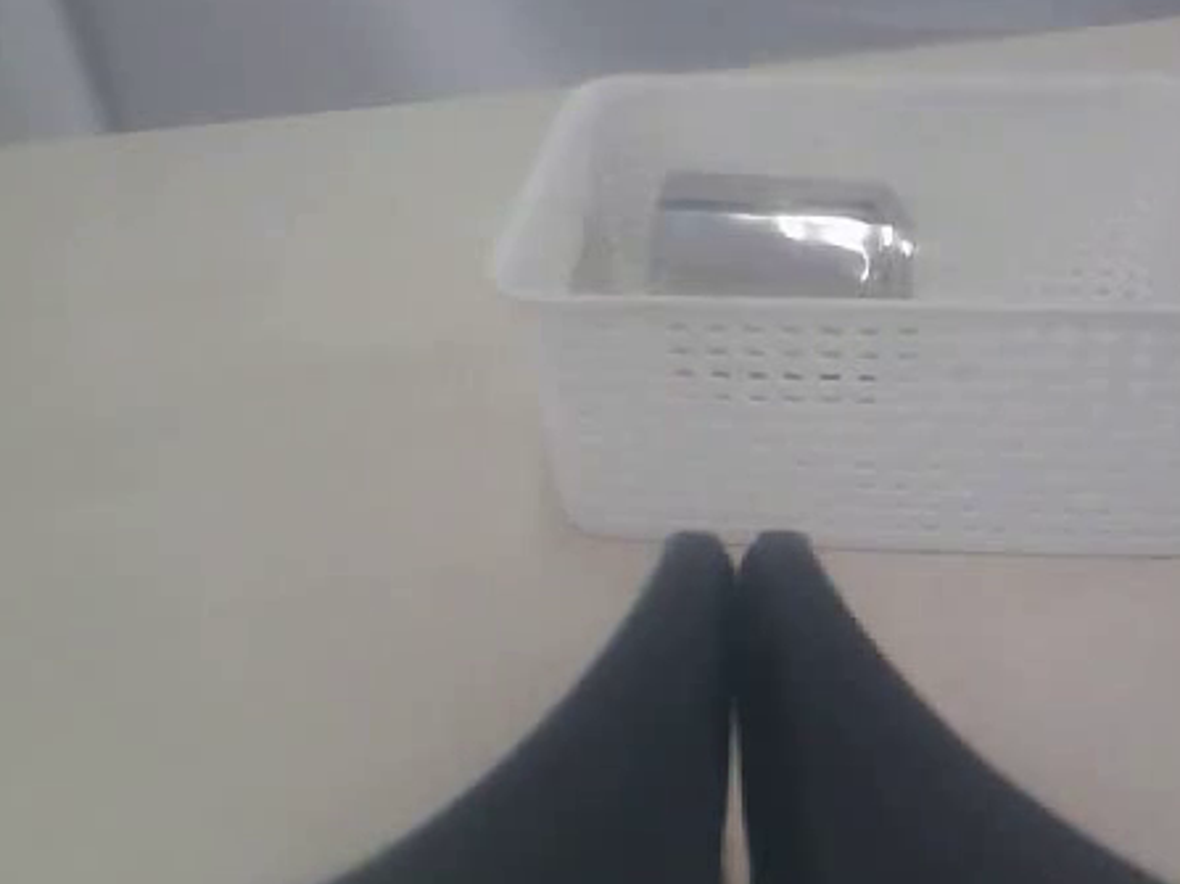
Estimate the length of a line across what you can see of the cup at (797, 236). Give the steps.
True size ≈ 9.1 cm
Endpoints: (649, 233), (910, 240)
Size in the image = √((910 − 649)² + (240 − 233)²) = 261 px
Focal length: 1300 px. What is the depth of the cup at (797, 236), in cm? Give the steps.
Depth = focal length × true size ÷ size in the image = 1300 × 9.1 ÷ 261 = 45.3 cm
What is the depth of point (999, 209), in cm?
47.4
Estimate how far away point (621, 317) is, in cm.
33.2
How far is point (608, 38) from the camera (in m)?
0.714
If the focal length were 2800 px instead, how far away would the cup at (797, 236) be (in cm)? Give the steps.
Depth = focal length × true size ÷ size in the image = 2800 × 9.1 ÷ 261 = 97.6 cm
